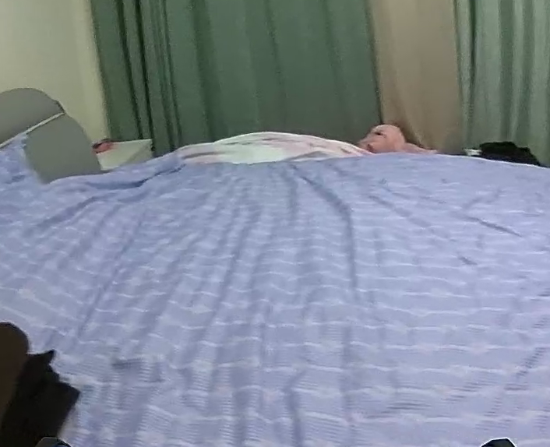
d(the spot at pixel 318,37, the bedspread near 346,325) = 1.80 m
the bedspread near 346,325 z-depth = 0.82 m
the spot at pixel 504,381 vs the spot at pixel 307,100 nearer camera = the spot at pixel 504,381
